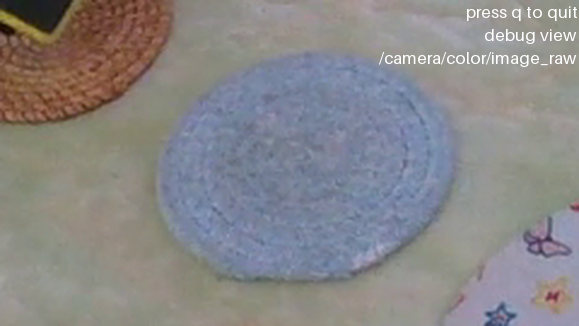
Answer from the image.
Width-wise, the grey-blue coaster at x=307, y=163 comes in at 10.7 cm.
